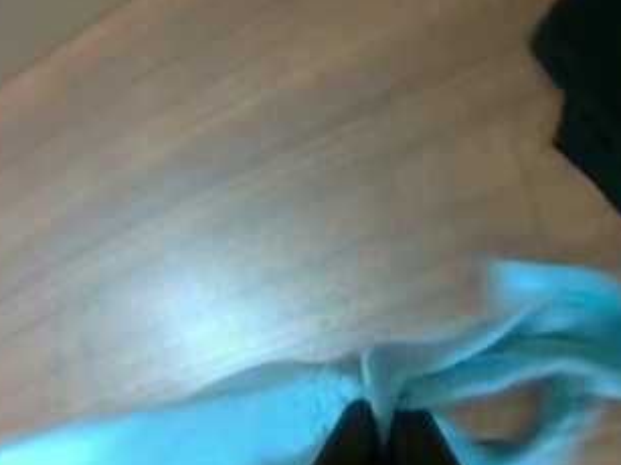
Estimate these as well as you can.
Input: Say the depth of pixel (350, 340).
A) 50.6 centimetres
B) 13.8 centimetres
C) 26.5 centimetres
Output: A
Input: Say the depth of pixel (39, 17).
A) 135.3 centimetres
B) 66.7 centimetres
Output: B
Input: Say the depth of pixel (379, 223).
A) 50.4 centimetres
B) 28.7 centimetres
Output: A
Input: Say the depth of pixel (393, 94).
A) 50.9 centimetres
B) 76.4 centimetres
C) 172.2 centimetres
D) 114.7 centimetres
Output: A
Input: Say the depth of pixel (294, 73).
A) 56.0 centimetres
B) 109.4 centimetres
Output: A
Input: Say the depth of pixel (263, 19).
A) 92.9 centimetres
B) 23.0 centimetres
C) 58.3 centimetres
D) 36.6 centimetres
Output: C
